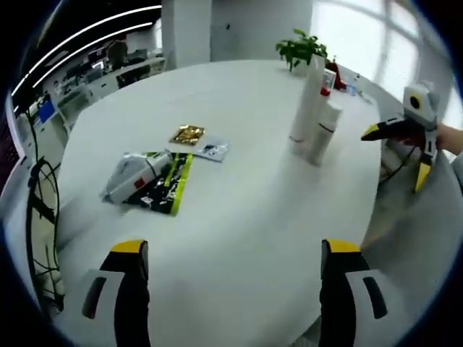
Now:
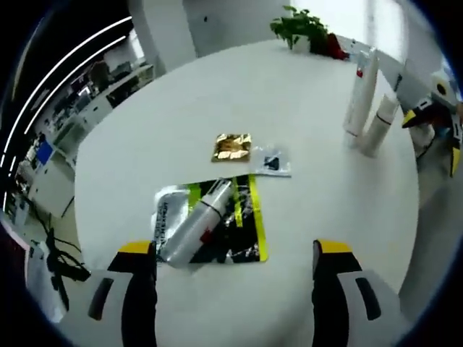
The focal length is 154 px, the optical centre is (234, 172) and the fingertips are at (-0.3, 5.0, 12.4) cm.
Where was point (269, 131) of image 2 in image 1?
[227, 130]
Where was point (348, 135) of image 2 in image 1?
[290, 141]
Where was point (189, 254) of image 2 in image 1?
[125, 194]
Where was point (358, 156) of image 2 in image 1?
[300, 162]
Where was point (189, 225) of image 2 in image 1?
[132, 174]
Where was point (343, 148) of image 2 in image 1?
[285, 153]
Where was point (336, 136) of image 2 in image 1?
[282, 143]
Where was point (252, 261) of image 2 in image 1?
[166, 213]
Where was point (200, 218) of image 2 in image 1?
[140, 171]
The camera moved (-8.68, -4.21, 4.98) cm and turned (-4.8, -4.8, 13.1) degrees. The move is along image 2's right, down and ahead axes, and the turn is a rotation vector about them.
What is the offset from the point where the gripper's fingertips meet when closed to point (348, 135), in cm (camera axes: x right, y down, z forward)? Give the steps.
In image 1: (290, 141)
Lens distortion: too large to triangulate
Estimated depth ≈ 20.3 cm
Right of the camera ≈ 19.3 cm
Down from the camera ≈ -6.3 cm
From the fingertips = (right, down, depth) − fingertips = (19.3, -6.3, 20.3) − (-0.3, 5.0, 12.4) = (19.6, -11.3, 7.9) cm
Between the fingers? no
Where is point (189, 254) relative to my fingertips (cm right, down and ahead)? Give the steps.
In image 1: (125, 194)
Lens distortion: large, but it mostly cancels out here
Without the rotation = (125, 194) rotated by (4.8, 4.8, -13.1) degrees = (150, 201)
Parallax in y = 201 − 254 = -53 px
Pixels from centre = 201 − 172 = 29 px
Depth = (focal length × move down − pixels from centre × move ahead) ÷ parallax = (154 × (-4.21) − 29 × 4.98) ÷ (-53) = (-648.34 − 144.42) ÷ (-53) = -792.76 ÷ (-53) = 15.0 cm
Right of the camera ≈ -5.0 cm
Down from the camera ≈ 9.2 cm
From the fingertips = (right, down, depth) − fingertips = (-5.0, 9.2, 15.0) − (-0.3, 5.0, 12.4) = (-4.7, 4.2, 2.6) cm
Between the fingers? no
